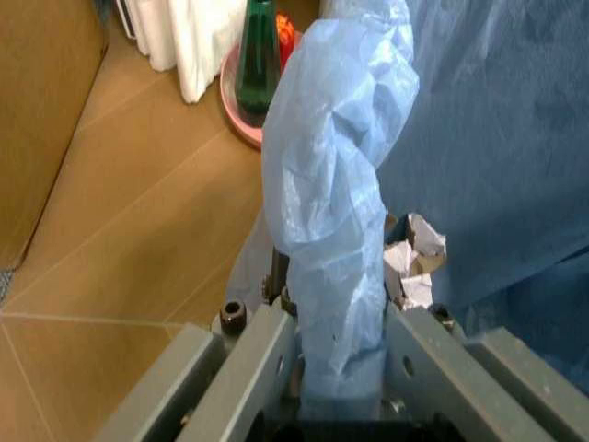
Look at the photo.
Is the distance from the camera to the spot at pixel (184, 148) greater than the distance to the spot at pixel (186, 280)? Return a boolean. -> True
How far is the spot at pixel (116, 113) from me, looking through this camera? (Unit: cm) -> 49.4 cm
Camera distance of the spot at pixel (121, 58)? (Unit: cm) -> 53.6 cm
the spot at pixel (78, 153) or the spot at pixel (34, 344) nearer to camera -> The spot at pixel (34, 344)
